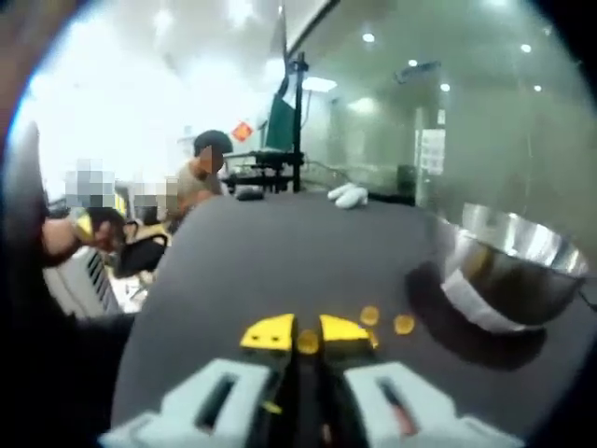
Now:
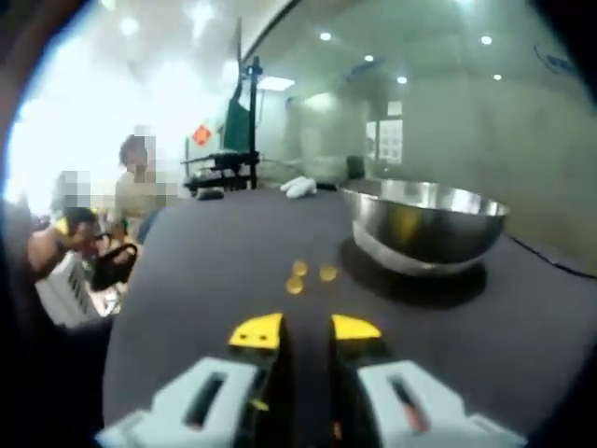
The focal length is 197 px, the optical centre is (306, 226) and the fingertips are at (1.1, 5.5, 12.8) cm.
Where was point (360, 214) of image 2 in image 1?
[455, 250]
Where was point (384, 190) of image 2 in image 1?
[469, 221]
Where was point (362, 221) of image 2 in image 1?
[458, 260]
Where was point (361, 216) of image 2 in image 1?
[456, 253]
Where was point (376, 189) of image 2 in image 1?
[460, 216]
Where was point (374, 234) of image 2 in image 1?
[469, 277]
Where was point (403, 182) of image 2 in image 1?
[488, 210]
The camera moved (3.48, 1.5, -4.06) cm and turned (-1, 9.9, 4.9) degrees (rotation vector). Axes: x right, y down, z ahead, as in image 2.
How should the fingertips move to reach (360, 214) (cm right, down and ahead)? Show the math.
Same point in image 1: (455, 250)
Lens distortion: too large to triangulate
Depth ≈ 15.9 cm
Right of the camera = (x − centre x) × depth ÷ focal length = (360 − 306) × 15.9 ÷ 197 = 4.4 cm
Down from the camera = (y − centre y) × depth ÷ focal length = (214 − 226) × 15.9 ÷ 197 = -1.0 cm
From the fingertips = (right, down, depth) − fingertips = (4.4, -1.0, 15.9) − (1.1, 5.5, 12.8) = (3.3, -6.5, 3.1) cm
Between the fingers? no
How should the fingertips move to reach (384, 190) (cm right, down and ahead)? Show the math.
Same point in image 1: (469, 221)
Lens distortion: too large to triangulate
Depth ≈ 26.2 cm
Right of the camera ≈ 11.2 cm
Down from the camera ≈ -5.1 cm
From the fingertips = (right, down, depth) − fingertips = (11.2, -5.1, 26.2) − (1.1, 5.5, 12.8) = (10.1, -10.6, 13.4) cm
Between the fingers? no
